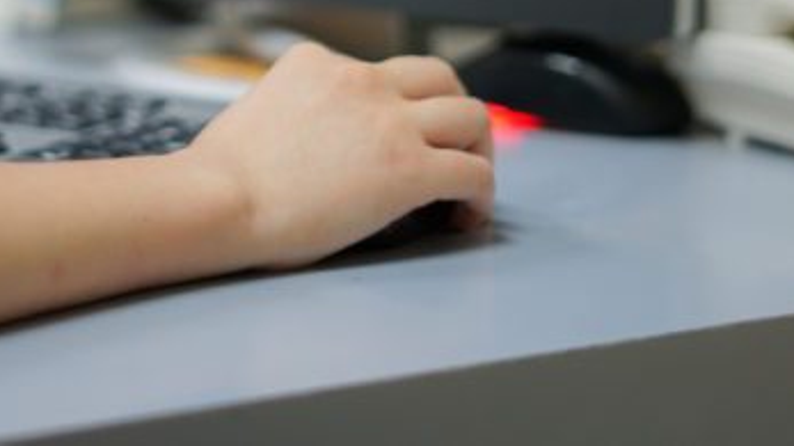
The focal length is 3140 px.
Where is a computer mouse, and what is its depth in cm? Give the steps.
Location: (580, 88)
Opposite edges: (465, 65), (692, 110)
Size in the image = sqrt((692 - 465)^2 + (110 - 65)^2) = 231 px
True size ≈ 11.2 cm
Depth = focal length * true size / size in the image = 3140 * 11.2 / 231 = 152.2 cm
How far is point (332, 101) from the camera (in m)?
1.291
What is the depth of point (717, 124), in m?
1.512
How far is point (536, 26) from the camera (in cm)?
150.6
